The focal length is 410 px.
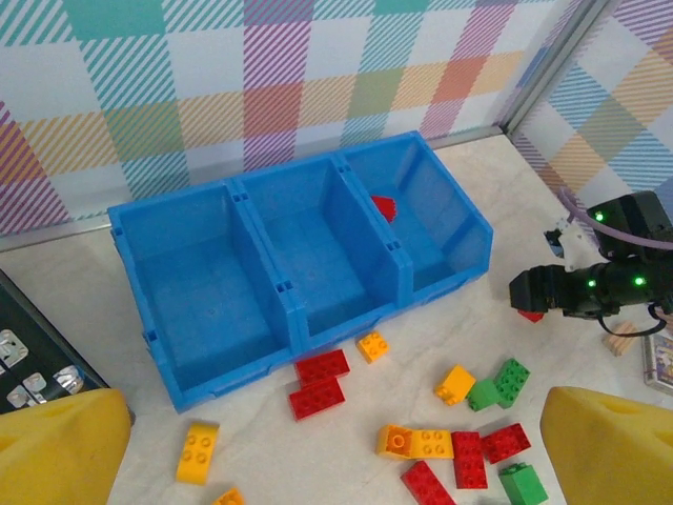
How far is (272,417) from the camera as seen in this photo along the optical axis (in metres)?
0.50

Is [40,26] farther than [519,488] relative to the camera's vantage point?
No

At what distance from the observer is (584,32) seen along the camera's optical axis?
2.335 feet

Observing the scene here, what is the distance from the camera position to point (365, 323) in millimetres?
533

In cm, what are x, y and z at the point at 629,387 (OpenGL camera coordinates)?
(45.0, -20.2, -61.6)

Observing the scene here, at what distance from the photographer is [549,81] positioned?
2.622 feet

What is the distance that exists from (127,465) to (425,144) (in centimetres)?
57.7

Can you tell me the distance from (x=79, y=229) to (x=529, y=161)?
2.858ft

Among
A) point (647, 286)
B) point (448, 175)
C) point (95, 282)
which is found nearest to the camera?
point (647, 286)

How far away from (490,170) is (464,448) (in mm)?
522

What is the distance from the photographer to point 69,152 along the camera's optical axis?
512 mm

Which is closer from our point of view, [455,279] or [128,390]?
[128,390]

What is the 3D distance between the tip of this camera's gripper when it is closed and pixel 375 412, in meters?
0.47

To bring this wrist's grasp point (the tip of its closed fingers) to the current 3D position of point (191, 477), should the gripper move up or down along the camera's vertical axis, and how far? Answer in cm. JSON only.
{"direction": "down", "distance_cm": 20.7}

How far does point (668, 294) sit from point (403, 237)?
13.72 inches

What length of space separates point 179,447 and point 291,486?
13.6 cm

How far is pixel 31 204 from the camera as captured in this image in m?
0.55

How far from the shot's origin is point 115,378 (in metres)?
0.49

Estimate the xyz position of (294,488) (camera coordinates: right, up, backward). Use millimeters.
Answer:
(-41, -268, -469)

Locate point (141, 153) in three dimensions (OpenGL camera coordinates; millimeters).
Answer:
(-258, 138, -560)

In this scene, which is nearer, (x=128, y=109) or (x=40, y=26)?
(x=40, y=26)

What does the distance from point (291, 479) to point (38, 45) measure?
20.81 inches

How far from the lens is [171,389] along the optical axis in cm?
42.5

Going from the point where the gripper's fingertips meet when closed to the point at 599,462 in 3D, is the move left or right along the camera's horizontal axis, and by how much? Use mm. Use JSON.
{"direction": "right", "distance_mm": 48}

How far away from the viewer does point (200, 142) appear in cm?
59.2

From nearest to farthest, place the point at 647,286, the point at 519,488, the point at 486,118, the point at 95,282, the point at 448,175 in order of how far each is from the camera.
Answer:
the point at 647,286
the point at 519,488
the point at 95,282
the point at 448,175
the point at 486,118

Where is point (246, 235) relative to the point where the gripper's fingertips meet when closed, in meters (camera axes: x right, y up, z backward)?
(-0.105, 0.058, -0.417)
